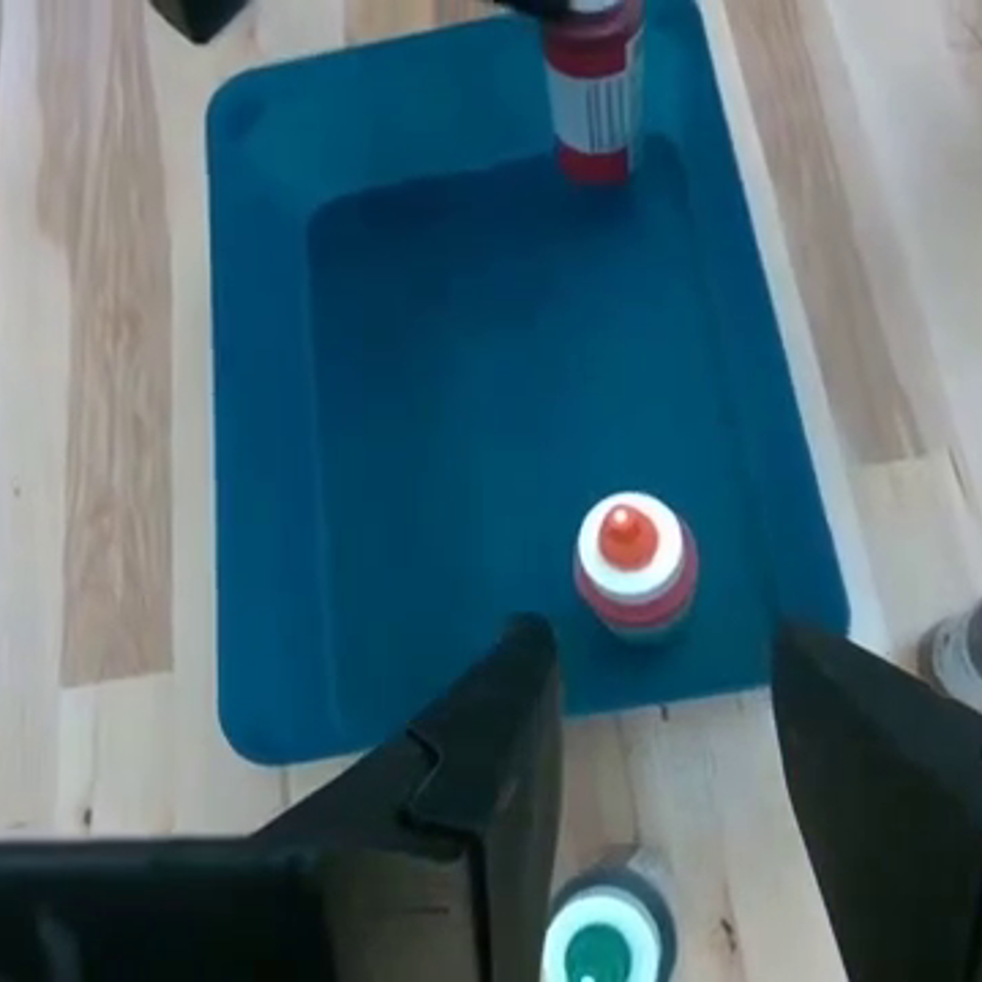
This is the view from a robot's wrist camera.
(1) Still short of the red-capped bottle @ (590, 39) after the jaws advance 360 mm straight ahead? Return a boolean.
Solution: false
(2) You're looking through the wrist camera. How would you move to aim straight at the red-capped bottle @ (590, 39)? Use mm.
Solution: left: 9 / up: 93
